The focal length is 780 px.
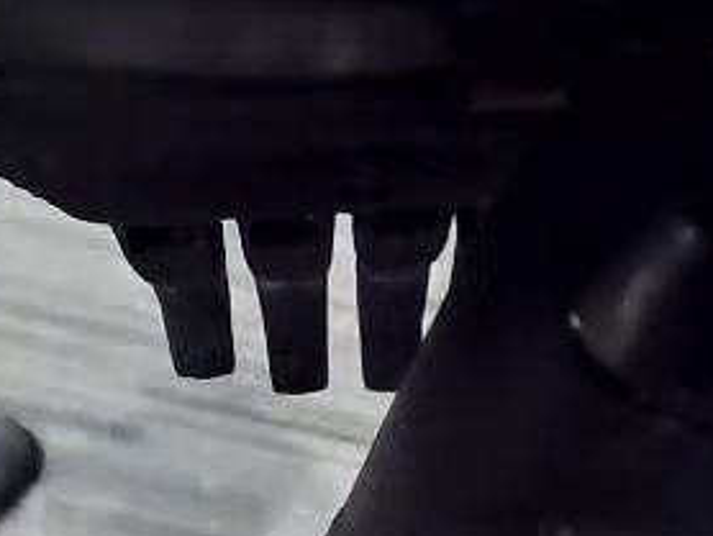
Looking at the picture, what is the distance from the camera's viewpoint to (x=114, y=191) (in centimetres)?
8.1

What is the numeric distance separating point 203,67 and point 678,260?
1.49 inches

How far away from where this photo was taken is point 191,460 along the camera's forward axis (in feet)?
1.985

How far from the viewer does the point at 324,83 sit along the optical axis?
0.206 feet

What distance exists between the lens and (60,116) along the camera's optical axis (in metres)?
0.069

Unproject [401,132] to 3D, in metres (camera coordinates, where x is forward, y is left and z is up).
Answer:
(0.068, -0.004, 0.011)

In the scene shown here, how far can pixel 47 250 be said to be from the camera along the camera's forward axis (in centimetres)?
62.5

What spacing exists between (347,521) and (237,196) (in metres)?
0.035

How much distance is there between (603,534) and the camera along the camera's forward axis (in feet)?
0.188

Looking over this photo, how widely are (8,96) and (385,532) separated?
0.048m

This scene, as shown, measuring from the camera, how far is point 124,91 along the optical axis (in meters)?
0.066

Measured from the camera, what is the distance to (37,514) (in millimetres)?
575

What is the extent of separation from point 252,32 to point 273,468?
23.15 inches

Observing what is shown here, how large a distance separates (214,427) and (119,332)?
106mm

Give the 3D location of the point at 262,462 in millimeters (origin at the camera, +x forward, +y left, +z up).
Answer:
(616, 75, -158)

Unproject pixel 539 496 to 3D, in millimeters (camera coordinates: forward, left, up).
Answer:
(58, -14, -18)

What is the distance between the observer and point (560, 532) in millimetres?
58
